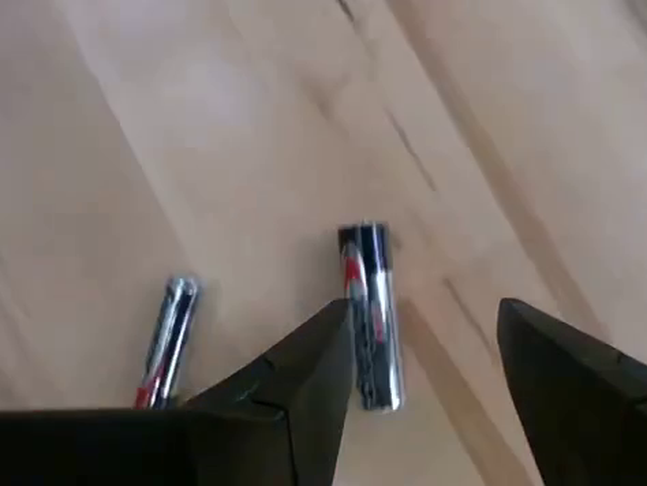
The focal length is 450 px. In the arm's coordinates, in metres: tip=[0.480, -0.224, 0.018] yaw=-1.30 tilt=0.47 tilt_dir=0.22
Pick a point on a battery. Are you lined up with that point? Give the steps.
Battery: at (365, 251)
Where the gripper would land: (424, 313)
Offset right in the image ≈ -0.017 m
Offset up in the image ≈ 0.016 m
Image right, in the arm's axes = (cos(yaw), sin(yaw)) = (cos(-1.30), sin(-1.30)) = (0.267, -0.964)
Image up, in the arm's axes = (-sin(yaw), cos(yaw)) = (0.964, 0.267)
Move = offset right × image right + offset up × image up = -0.017 × (0.267, -0.964) + 0.016 × (0.964, 0.267) = (0.011, 0.021) m
New position = tip + move = (0.480, -0.224) + (0.011, 0.021) = (0.491, -0.203) m
Distance to move = √(0.011² + 0.021²) = 0.024 m
Lined up (within 0.02 m)? 0.024 ≥ 0.02, so no
